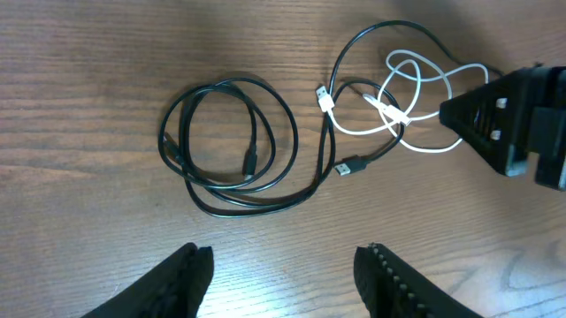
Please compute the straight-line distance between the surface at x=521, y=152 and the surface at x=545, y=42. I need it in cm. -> About 41.6 cm.
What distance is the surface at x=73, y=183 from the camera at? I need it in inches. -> Somewhere near 9.5 in.
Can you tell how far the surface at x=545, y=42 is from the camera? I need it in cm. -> About 44.6 cm.
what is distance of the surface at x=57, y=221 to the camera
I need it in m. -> Maybe 0.234 m.
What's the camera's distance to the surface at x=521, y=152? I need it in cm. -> Approximately 17.5 cm.
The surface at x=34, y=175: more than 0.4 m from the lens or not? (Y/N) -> N.
